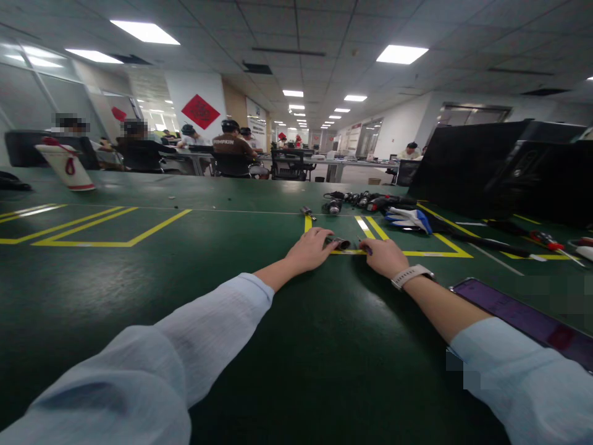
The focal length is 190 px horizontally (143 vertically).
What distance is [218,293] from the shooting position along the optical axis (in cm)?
24.5

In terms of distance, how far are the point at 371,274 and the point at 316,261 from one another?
4.30 inches

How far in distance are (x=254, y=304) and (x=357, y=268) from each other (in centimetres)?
21.1

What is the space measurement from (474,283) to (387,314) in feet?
0.69

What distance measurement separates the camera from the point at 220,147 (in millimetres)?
2530

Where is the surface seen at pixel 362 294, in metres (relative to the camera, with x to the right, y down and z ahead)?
(0.108, 0.155, 0.305)

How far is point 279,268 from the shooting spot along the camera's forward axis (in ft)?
1.02

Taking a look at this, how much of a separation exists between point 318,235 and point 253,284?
0.17 meters

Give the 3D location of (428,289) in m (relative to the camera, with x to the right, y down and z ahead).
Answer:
(0.193, 0.131, 0.267)

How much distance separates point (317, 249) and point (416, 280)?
17.0 centimetres

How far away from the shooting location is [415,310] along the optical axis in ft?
0.89

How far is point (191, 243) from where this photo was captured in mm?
1326

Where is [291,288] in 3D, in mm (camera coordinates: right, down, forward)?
(-8, 150, 329)

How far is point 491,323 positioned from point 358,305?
15.2 centimetres

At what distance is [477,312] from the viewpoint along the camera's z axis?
229 mm

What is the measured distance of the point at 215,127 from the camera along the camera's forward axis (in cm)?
563.0

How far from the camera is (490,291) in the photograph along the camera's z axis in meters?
0.31

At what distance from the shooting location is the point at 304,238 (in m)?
0.39
